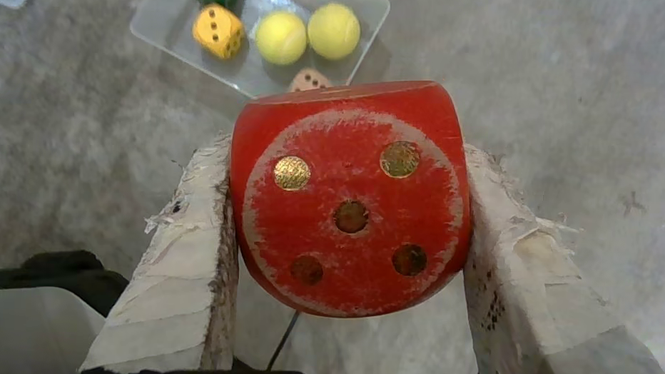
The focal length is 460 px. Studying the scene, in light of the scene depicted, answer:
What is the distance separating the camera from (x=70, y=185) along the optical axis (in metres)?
0.605

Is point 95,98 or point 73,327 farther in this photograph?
point 95,98

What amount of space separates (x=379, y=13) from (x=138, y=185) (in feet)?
1.252

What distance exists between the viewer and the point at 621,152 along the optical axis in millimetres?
611

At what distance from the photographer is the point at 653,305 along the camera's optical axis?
61.7 cm

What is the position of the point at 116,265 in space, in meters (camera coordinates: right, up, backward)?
(-0.291, -0.106, -0.603)

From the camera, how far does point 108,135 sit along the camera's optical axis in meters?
0.606

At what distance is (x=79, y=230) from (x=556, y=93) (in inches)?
25.84

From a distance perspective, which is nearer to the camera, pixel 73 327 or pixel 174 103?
pixel 73 327

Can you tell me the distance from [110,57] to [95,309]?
383 millimetres

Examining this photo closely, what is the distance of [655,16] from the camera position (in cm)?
61.1

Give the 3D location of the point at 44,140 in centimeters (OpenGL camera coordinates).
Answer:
(-39.5, 6.3, -60.5)

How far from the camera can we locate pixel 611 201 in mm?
611

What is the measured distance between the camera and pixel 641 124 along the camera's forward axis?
2.009ft

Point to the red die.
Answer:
(347, 200)

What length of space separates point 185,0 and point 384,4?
0.271 meters

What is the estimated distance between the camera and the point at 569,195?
607 millimetres
